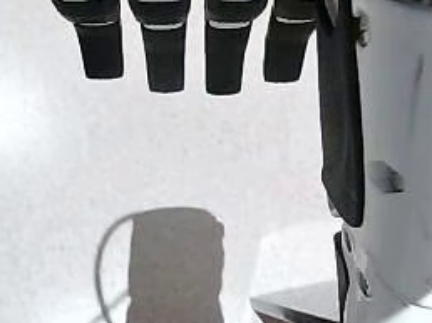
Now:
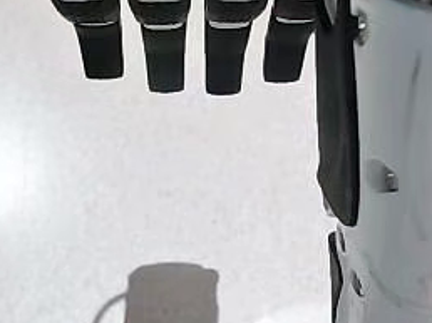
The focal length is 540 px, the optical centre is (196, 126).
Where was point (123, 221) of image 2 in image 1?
[127, 141]
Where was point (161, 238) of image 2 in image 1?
[167, 157]
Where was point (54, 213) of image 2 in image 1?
[57, 133]
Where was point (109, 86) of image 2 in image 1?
hidden
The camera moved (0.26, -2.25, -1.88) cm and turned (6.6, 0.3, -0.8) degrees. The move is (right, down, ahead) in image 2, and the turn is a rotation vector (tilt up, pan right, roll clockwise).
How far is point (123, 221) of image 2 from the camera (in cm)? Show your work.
Match in image 1: (127, 141)
Lens distortion: small
Corrected for the turn = (127, 141) rotated by (-6.6, -0.3, 0.8) degrees = (123, 203)
Parallax in y = 203 - 221 = -18 px
Pixels from centre = 203 - 126 = 77 px
Depth = (focal length * move down - pixels from centre * move ahead) / parallax = (540 * (-2.25) - 77 * (-1.88)) / (-18) = (-1215 - (-144.76)) / (-18) = -1070.24 / (-18) = 59.5 cm
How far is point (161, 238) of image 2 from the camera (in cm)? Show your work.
Match in image 1: (167, 157)
Lens distortion: small
Corrected for the turn = (167, 157) rotated by (-6.6, -0.3, 0.8) degrees = (163, 220)
Parallax in y = 220 - 238 = -18 px
Pixels from centre = 220 - 126 = 94 px
Depth = (focal length * move down - pixels from centre * move ahead) / parallax = (540 * (-2.25) - 94 * (-1.88)) / (-18) = (-1215 - (-176.72)) / (-18) = -1038.28 / (-18) = 57.7 cm
